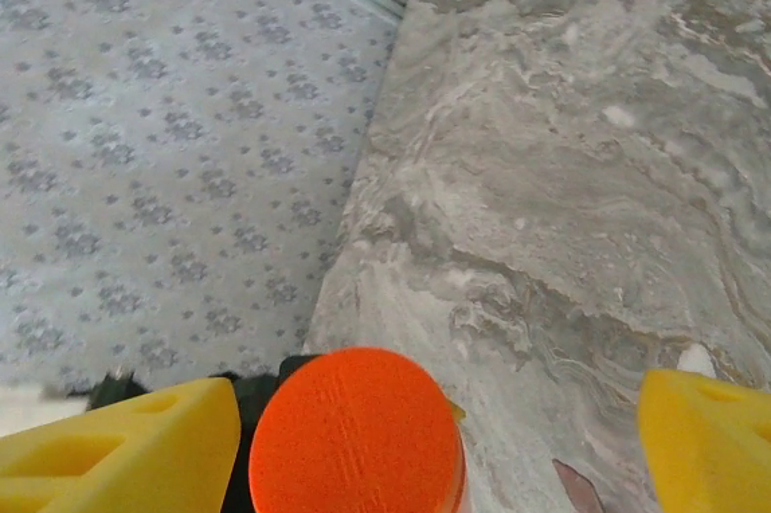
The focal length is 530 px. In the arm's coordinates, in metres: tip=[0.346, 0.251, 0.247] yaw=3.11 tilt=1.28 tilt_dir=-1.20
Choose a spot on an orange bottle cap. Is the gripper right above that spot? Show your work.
Orange bottle cap: at (356, 441)
Where the gripper would land: right of the picture
Error right in the picture ≈ -0.039 m
Error up in the picture ≈ 0.001 m
Picture right, in the arm's axes = (cos(yaw), sin(yaw)) = (cos(3.11), sin(3.11)) = (-1.000, 0.032)
Picture up, in the arm's axes = (-sin(yaw), cos(yaw)) = (-0.032, -1.000)
Move = error right × picture right + error up × picture up = -0.039 × (-1.000, 0.032) + 0.001 × (-0.032, -1.000) = (0.039, -0.002) m
Goal = tip + move = (0.346, 0.251) + (0.039, -0.002) = (0.385, 0.249) m
Length of the move = √(0.039² + (-0.002)²) = 0.039 m
Lined up (within 0.02 m)? 0.039 ≥ 0.02, so no
